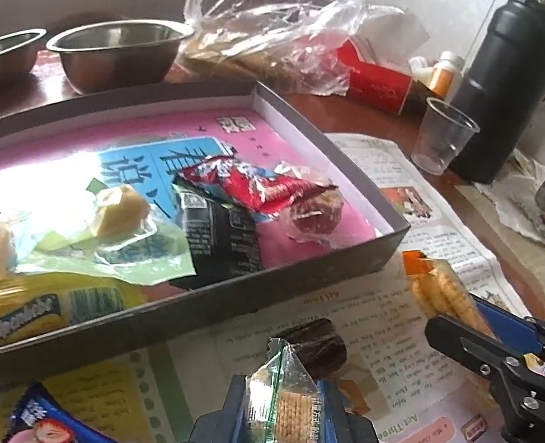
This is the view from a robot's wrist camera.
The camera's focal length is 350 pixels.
Between the red wrapper at 258,182 and the newspaper-covered table at 412,194, the lens is nearest to the red wrapper.
The z-distance from the camera to the black wrapper at 219,236 is 0.173 meters.
Ranking the dark brown wrapped cake at 314,342 and the yellow candy bag at 9,322 by depth, the farther comes out as the dark brown wrapped cake.
For the spot at pixel 134,334 versus the spot at pixel 400,357, the deeper object is the spot at pixel 400,357.
Depth-wise, of the spot at pixel 281,16 and the spot at pixel 228,317, the nearer is the spot at pixel 228,317.
From the lens, the spot at pixel 489,334 is about 0.143 meters away.
The spot at pixel 448,120 has a depth from the camera of 0.320 meters.
The spot at pixel 319,189 is at a depth of 0.166 meters.
